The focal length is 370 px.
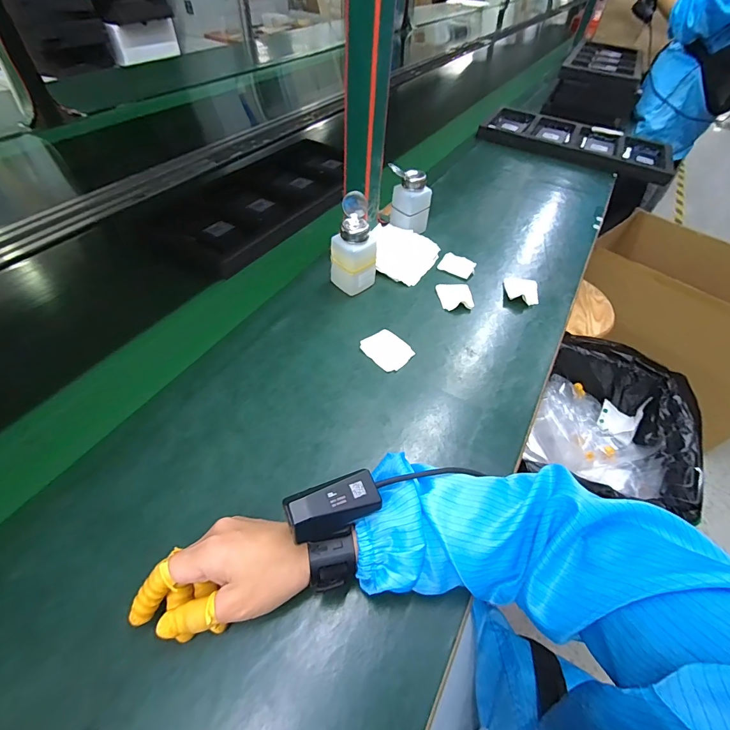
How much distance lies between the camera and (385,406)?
0.428 metres

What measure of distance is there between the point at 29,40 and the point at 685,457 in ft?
7.374

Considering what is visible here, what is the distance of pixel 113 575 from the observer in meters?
0.311

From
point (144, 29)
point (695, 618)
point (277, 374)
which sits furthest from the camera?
point (144, 29)

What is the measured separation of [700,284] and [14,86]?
1967 millimetres

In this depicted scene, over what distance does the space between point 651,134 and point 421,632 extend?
144.6 centimetres

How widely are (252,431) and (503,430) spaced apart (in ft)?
0.931

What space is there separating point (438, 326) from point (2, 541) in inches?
20.24

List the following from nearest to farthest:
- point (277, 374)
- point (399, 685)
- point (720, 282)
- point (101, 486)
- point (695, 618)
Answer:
point (695, 618) → point (399, 685) → point (101, 486) → point (277, 374) → point (720, 282)

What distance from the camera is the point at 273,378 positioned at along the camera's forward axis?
0.444 m

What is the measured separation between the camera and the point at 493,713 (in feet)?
1.235

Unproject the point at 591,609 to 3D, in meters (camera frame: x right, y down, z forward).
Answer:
(0.143, 0.154, 0.231)

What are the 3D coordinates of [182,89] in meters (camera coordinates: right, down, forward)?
(-0.875, -1.321, 1.749)

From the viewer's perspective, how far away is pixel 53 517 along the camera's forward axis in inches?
13.26

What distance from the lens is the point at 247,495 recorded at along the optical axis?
360 millimetres

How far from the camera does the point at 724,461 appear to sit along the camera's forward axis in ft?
3.767

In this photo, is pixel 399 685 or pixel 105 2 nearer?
pixel 399 685

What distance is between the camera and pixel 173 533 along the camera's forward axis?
0.339 meters

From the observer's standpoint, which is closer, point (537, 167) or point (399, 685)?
point (399, 685)

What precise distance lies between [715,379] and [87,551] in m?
1.463

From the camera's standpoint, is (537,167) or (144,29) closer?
(537,167)

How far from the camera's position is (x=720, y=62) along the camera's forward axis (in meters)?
0.984

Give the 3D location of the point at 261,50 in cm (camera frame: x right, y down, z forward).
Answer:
(-59.4, -180.3, 209.3)
